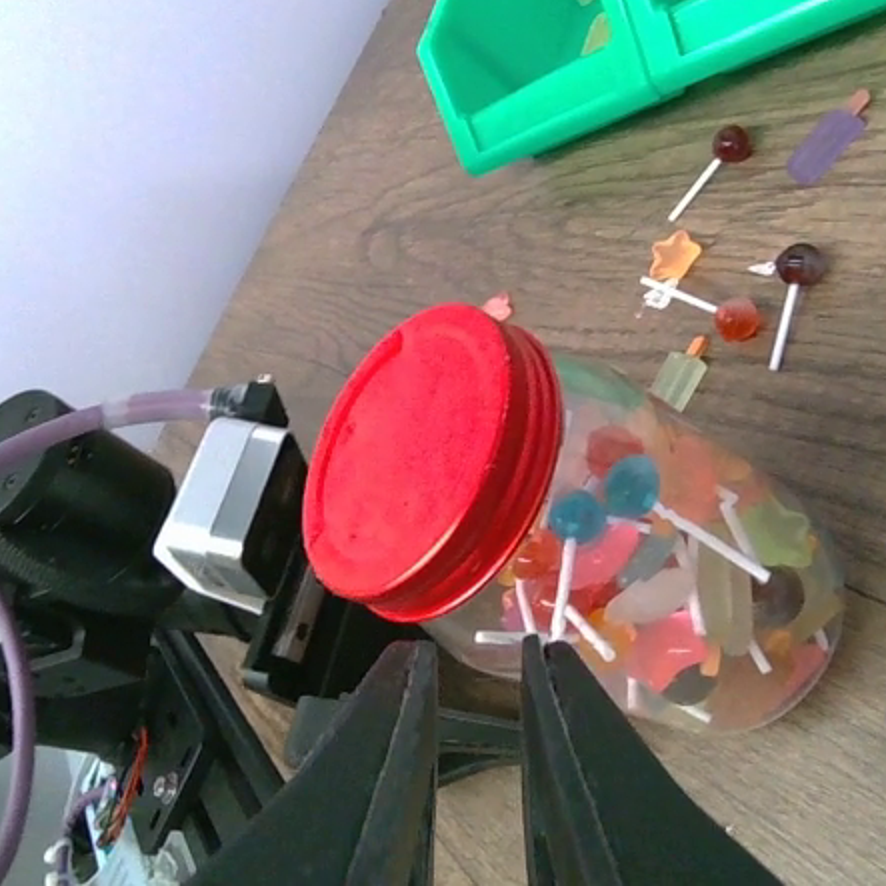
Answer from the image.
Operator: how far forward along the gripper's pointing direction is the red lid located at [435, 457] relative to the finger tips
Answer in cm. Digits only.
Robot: 5.3
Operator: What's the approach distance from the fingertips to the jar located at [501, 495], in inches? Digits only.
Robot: 1.7
